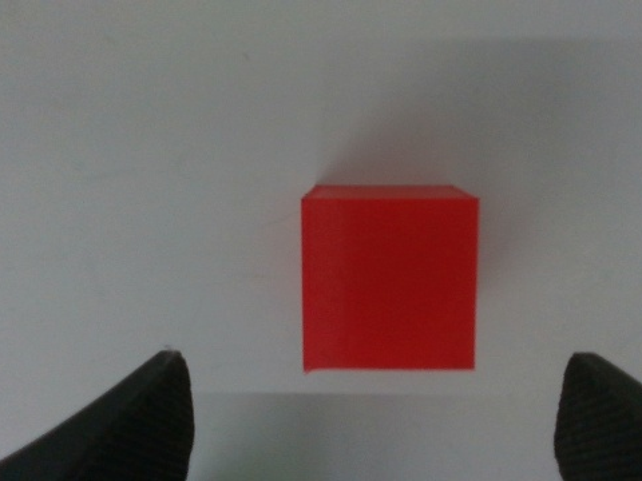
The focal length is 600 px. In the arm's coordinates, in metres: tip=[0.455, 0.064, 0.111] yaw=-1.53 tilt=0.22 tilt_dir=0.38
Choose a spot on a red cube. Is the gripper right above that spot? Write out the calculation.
Red cube: at (388, 234)
Spot straight below the gripper: (377, 322)
Offset right in the picture ≈ 0.003 m
Offset up in the picture ≈ 0.025 m
Picture right, in the arm's axes = (cos(yaw), sin(yaw)) = (cos(-1.53), sin(-1.53)) = (0.041, -0.999)
Picture up, in the arm's axes = (-sin(yaw), cos(yaw)) = (0.999, 0.041)
Move = offset right × picture right + offset up × picture up = 0.003 × (0.041, -0.999) + 0.025 × (0.999, 0.041) = (0.025, -0.002) m
Goal = tip + move = (0.455, 0.064) + (0.025, -0.002) = (0.480, 0.062) m
Distance to move = √(0.025² + (-0.002)²) = 0.025 m
Lined up (within 0.02 m)? 0.025 ≥ 0.02, so no
